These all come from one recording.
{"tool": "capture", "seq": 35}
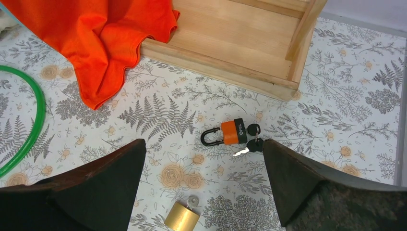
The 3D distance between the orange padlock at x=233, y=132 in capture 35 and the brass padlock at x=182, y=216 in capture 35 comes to 16.6cm.
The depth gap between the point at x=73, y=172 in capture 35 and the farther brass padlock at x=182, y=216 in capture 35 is 24.6cm.
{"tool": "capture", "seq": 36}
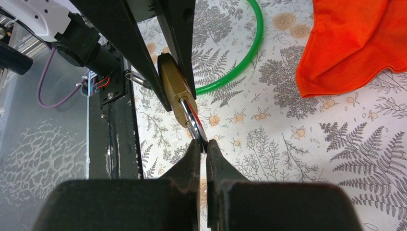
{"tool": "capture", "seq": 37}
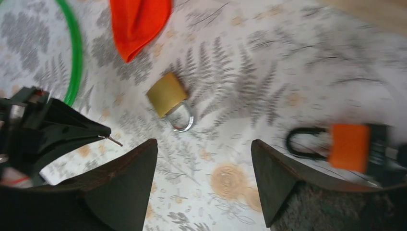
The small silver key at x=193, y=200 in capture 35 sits 36.1cm from the camera.
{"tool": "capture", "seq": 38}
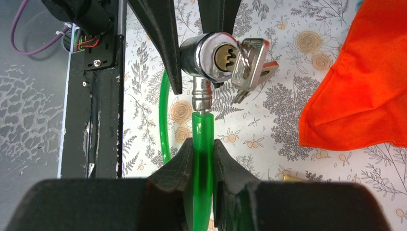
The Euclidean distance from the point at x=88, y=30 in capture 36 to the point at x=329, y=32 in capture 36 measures 44.8cm.
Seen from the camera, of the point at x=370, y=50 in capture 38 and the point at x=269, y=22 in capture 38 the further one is the point at x=269, y=22 in capture 38.
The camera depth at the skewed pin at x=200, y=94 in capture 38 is 11.1cm.
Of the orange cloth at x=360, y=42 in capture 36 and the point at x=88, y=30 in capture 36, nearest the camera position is the orange cloth at x=360, y=42 in capture 36.
